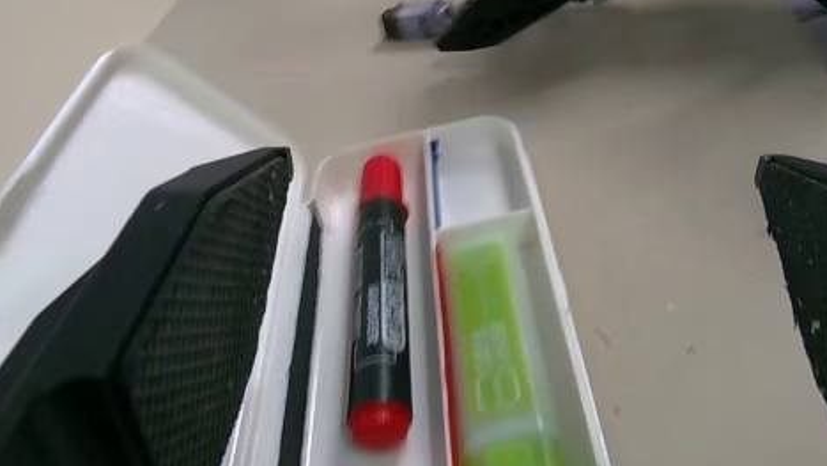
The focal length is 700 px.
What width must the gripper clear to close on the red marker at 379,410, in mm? 17 mm
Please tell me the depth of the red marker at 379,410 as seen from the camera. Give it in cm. 19.8 cm
